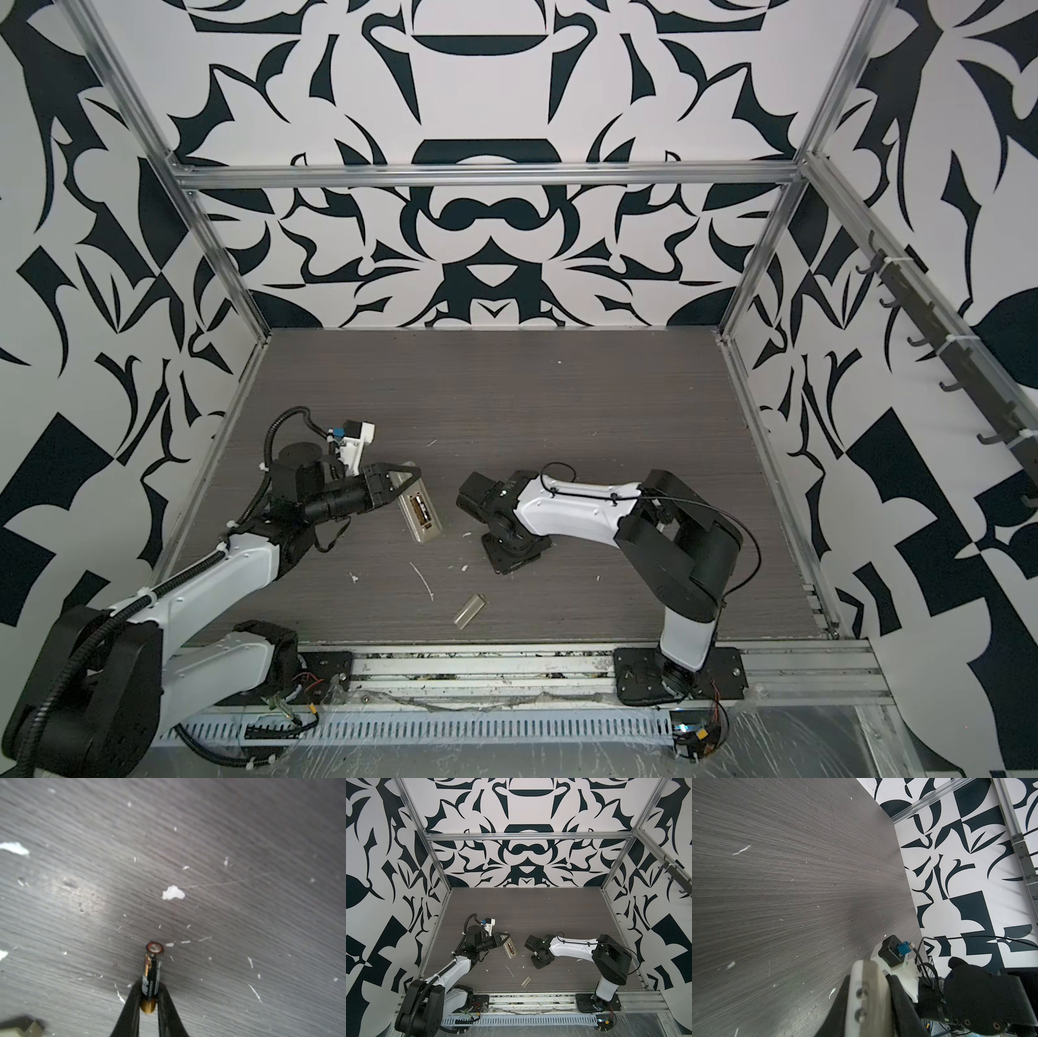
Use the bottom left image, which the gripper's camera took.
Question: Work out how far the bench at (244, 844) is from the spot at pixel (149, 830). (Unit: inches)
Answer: 1.7

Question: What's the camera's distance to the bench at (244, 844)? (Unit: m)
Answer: 0.071

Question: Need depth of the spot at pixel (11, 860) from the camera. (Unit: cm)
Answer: 5.5

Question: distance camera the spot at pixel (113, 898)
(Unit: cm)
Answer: 6.9

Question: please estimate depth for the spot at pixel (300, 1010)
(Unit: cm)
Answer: 12.1

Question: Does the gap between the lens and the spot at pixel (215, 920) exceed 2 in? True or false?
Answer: True

